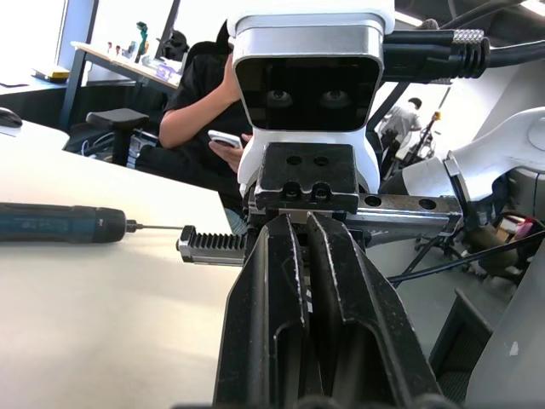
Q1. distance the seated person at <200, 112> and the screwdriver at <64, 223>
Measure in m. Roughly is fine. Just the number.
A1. 0.66

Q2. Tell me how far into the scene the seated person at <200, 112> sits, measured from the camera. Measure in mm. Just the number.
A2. 923

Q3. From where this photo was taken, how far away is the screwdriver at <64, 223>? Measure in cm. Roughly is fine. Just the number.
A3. 32

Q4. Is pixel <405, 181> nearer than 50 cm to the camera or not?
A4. Yep

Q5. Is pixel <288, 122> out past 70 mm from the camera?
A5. Yep

